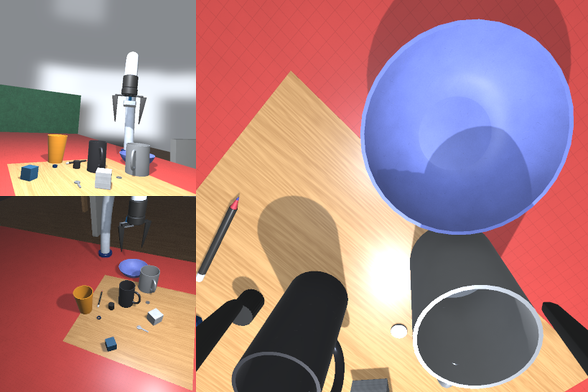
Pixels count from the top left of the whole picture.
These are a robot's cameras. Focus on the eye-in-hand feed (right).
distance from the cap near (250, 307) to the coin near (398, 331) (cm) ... 16.4
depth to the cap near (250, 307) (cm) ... 29.0
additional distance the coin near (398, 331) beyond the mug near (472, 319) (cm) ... 5.4
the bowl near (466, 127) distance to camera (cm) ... 24.6
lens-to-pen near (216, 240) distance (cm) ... 28.6
